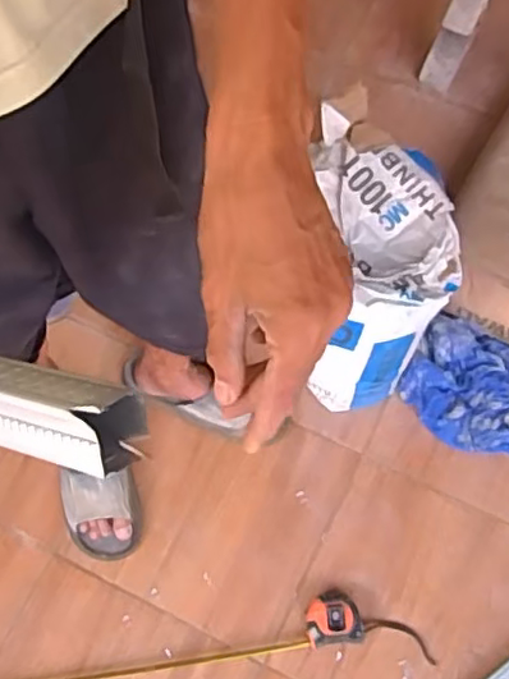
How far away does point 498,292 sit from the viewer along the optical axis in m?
1.364

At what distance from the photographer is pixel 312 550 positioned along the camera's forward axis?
4.149 feet

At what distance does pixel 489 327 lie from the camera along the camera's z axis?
4.592 ft

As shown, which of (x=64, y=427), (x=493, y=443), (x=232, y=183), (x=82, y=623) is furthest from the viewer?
(x=493, y=443)

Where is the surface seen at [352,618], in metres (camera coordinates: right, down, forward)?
(0.158, 0.448, 1.170)

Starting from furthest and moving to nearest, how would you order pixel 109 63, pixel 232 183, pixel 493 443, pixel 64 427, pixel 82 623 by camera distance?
pixel 493 443 > pixel 82 623 > pixel 109 63 > pixel 232 183 > pixel 64 427

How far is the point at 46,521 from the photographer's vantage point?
1252 millimetres

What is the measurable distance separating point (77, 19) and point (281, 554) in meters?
0.974

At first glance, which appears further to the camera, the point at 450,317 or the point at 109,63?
the point at 450,317

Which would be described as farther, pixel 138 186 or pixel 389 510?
pixel 389 510

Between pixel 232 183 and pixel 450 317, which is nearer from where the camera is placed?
pixel 232 183

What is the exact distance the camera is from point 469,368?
4.468 feet

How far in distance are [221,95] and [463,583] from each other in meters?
1.082

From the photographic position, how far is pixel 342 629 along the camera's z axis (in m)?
1.163

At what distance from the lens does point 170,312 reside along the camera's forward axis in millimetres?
756

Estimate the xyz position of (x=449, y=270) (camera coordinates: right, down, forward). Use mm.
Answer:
(297, -102, 1181)

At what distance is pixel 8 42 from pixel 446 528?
3.553 feet

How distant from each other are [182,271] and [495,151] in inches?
39.91

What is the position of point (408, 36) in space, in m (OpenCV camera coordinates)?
(0.343, -0.674, 1.793)

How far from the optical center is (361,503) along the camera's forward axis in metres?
1.301

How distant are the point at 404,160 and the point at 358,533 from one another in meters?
0.620

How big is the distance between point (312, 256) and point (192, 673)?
3.206 feet

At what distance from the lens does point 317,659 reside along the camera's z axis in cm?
117.6
